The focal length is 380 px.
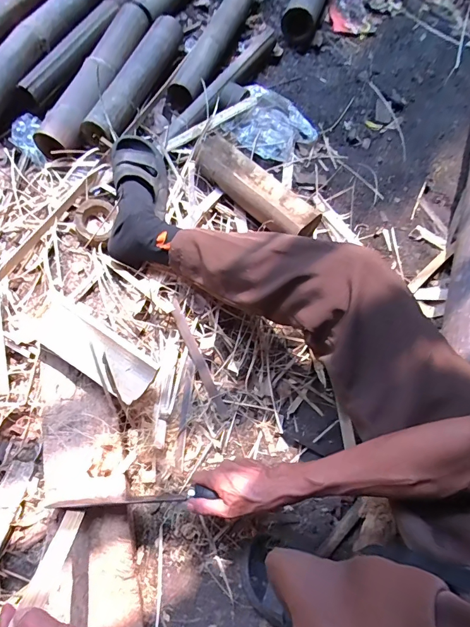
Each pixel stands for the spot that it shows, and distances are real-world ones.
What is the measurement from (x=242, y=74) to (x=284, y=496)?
1.014 meters

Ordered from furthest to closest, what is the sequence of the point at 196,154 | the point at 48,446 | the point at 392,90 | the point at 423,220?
the point at 392,90 → the point at 423,220 → the point at 196,154 → the point at 48,446

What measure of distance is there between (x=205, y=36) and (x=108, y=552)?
1.113m

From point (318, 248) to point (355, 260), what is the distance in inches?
2.33

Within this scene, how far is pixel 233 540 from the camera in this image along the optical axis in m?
0.576

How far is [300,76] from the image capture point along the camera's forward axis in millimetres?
1034

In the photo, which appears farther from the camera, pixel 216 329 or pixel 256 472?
pixel 216 329

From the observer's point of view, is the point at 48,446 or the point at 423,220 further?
the point at 423,220

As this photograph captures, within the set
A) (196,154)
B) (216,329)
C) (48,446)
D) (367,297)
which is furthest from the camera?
(196,154)

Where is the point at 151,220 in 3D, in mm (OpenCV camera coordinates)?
(-153, -167, 688)

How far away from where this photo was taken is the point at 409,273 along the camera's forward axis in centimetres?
82.1

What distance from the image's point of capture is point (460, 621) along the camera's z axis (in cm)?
16.6

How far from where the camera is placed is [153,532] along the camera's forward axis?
1.863ft

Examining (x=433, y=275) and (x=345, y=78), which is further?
(x=345, y=78)

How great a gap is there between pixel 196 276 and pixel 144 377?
189 mm

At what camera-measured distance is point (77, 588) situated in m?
0.503

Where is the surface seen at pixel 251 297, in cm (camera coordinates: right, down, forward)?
(2.4, -2.2, 58.1)

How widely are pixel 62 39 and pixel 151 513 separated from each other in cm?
106.1

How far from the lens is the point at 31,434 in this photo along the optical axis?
60.5 centimetres

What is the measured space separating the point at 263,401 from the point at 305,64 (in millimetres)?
901

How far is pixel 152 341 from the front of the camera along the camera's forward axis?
2.288 ft

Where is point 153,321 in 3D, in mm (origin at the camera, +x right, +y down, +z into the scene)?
(-156, 17, 707)

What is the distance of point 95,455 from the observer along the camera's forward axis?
1.835 feet
